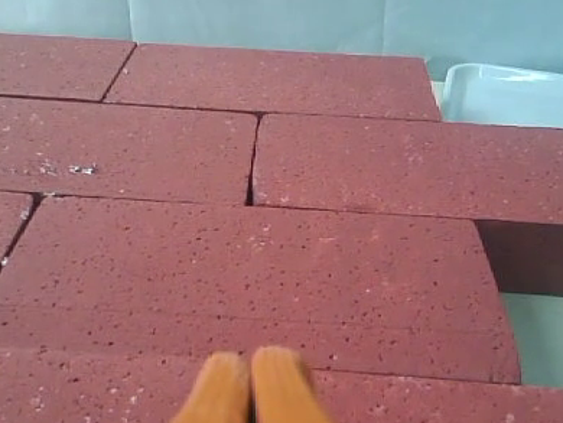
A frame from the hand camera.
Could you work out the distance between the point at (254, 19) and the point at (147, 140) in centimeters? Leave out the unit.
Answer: 28.1
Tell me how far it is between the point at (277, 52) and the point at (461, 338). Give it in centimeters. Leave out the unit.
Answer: 33.8
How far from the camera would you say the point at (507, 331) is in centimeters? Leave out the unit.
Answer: 32.4
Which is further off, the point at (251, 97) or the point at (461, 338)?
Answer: point at (251, 97)
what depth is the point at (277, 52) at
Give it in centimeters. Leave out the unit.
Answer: 58.8
